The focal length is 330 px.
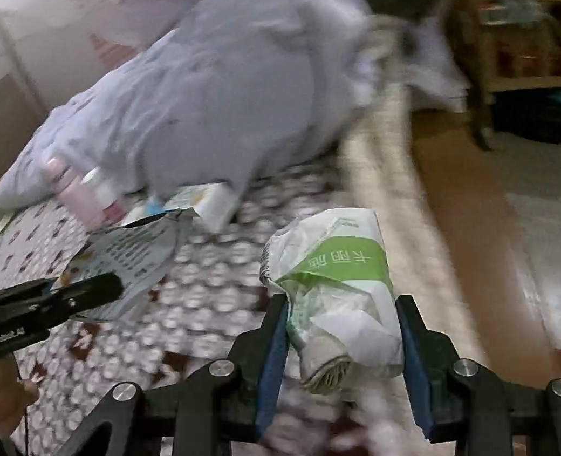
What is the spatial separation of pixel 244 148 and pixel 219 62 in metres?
0.100

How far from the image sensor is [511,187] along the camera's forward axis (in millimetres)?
759

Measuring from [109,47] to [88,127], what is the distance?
1185 mm

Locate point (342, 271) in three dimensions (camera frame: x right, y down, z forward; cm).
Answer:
(2.0, 1.4, 10.8)

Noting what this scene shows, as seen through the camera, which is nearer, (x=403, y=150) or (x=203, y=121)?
(x=403, y=150)

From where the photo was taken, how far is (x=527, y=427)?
53 mm

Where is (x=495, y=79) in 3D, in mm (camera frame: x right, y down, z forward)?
(602, -433, 737)

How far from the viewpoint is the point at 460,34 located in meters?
0.845

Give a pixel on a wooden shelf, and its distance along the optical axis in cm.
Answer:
[539, 27], 57.2 cm

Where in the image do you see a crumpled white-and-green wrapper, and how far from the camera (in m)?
(339, 297), 0.101 m

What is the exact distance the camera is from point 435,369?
73 millimetres

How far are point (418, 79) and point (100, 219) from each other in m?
0.613

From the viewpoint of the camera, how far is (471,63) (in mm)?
808

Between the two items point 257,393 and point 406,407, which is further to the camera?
point 406,407

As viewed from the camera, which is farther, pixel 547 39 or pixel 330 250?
pixel 547 39

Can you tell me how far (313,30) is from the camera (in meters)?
0.265

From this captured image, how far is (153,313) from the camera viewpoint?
1.195ft

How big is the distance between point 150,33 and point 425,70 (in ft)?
1.471

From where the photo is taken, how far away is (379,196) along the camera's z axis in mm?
249
